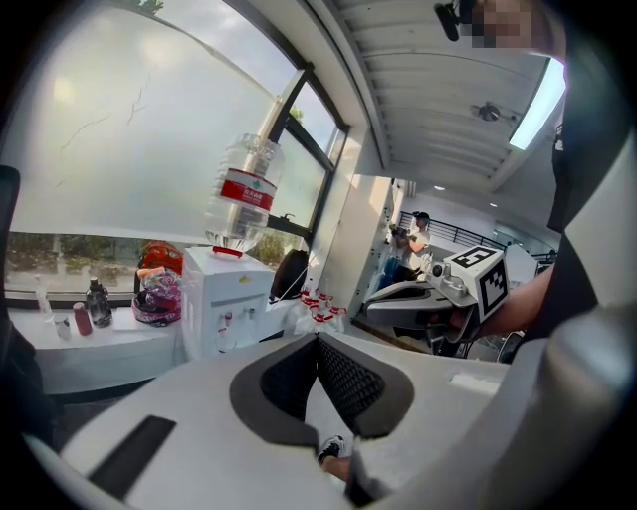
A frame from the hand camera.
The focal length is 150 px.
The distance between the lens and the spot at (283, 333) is 1.375 metres.
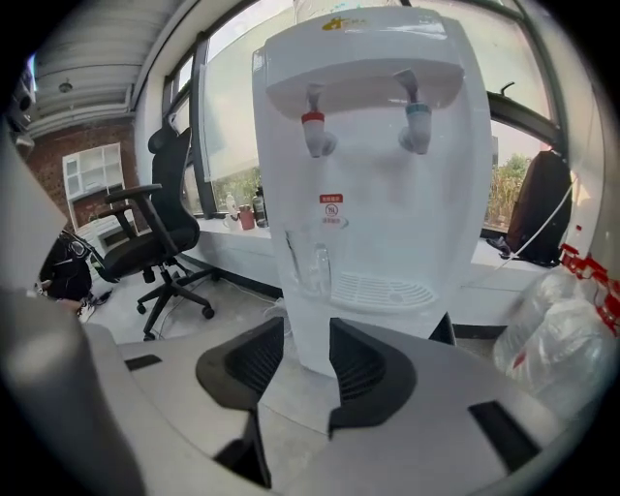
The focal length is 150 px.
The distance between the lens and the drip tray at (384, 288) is 0.212 metres.
